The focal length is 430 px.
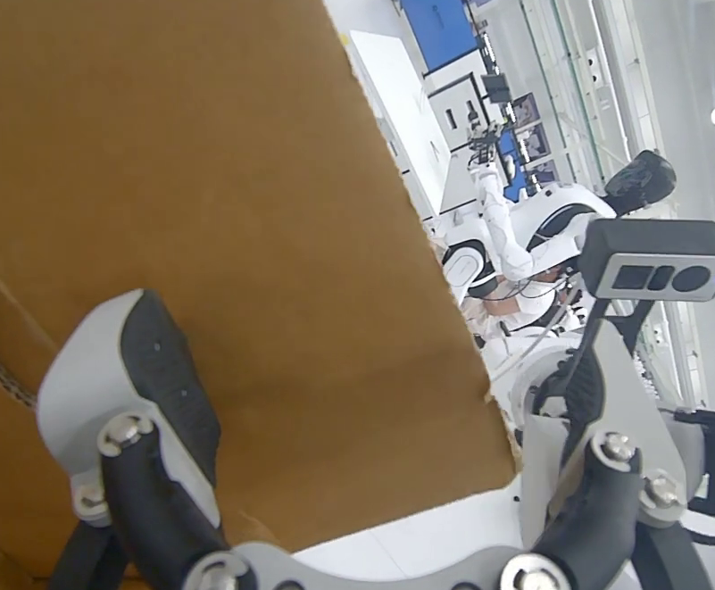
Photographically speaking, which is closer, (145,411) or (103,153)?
(145,411)

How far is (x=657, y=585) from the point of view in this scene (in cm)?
6.7

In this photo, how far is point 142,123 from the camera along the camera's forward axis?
3.97 inches

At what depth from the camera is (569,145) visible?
5.805 m

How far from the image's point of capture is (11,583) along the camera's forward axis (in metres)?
0.216

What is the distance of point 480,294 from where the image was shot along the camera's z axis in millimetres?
1891

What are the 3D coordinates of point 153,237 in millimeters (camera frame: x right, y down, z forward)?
(-53, -15, 113)

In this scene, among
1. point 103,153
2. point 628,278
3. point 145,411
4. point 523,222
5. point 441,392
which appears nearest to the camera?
point 145,411

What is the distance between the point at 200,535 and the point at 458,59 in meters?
6.203

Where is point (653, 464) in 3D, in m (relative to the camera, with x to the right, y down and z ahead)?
(0.056, 0.032, 0.076)

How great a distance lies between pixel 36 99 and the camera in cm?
10.1

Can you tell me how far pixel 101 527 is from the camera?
0.267 feet

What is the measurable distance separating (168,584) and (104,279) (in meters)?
0.085

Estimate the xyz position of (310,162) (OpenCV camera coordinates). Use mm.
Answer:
(-11, -31, 102)

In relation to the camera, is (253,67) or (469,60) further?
(469,60)

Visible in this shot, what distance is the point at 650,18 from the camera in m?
4.895

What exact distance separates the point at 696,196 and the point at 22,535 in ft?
24.915

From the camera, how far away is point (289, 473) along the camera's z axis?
0.148m

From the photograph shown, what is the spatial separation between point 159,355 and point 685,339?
25.431 ft

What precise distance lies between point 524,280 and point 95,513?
1768mm

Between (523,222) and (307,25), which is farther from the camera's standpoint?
(523,222)

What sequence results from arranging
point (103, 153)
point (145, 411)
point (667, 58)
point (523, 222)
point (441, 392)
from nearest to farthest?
point (145, 411), point (103, 153), point (441, 392), point (523, 222), point (667, 58)

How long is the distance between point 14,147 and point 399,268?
10.2 centimetres
